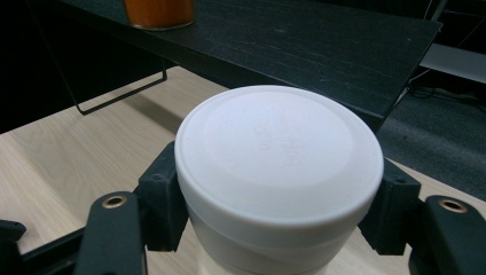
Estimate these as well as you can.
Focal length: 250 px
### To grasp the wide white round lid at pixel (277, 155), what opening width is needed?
My estimate is 5.9 centimeters.

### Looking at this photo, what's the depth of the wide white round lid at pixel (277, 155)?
7.0 centimeters.

